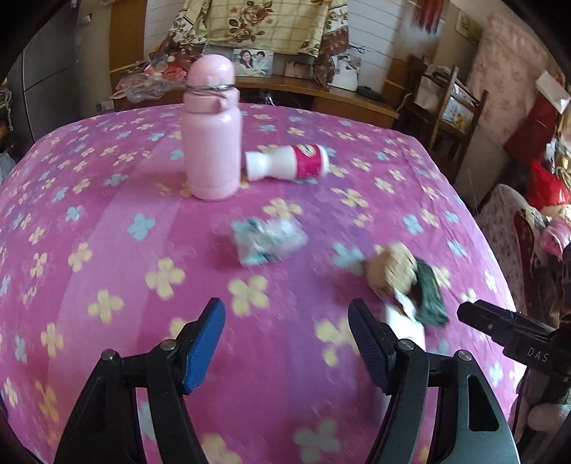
- what depth is the spot at (296,272) at
(in m) Round it.
= 0.21
- Which sits in front relative to the camera, the spot at (300,75) or the spot at (155,167)?
= spot at (155,167)
- depth check: the spot at (236,68) beyond the spot at (277,296)? Yes or no?
= yes
- What's the depth to the spot at (321,73) (m)? Round it.
= 1.03
- how far away is the spot at (277,296) from the spot at (236,68)
(in m) Round it.
= 1.41
